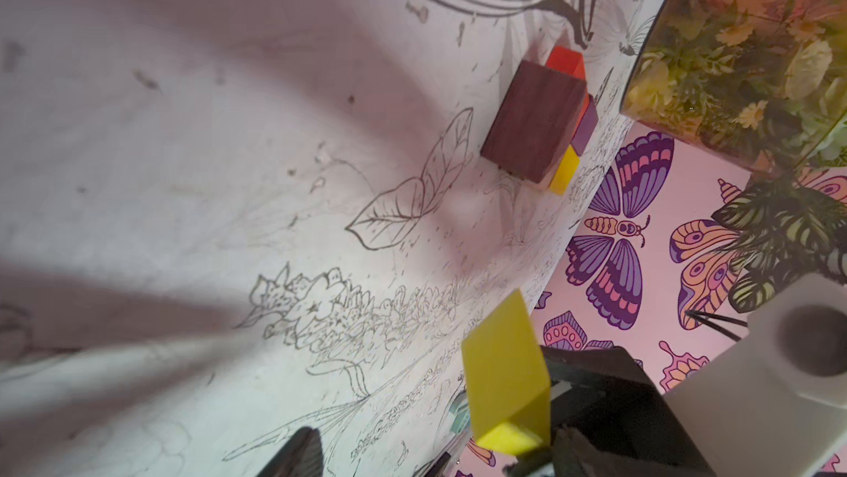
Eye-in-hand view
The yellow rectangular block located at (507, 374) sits 2.5 cm from the gripper's fingertips.
